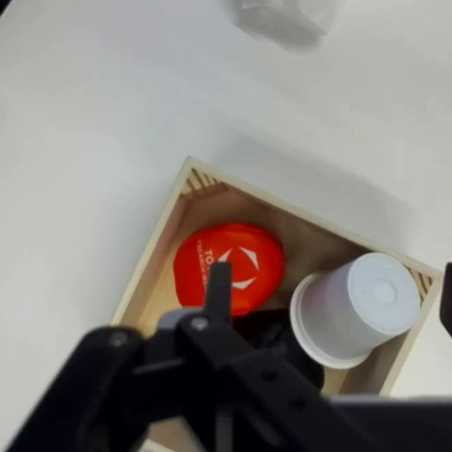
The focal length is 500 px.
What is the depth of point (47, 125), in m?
0.298
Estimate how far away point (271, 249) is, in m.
0.261
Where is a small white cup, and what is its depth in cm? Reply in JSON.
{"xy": [357, 308], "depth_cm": 20.3}
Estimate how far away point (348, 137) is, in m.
0.295
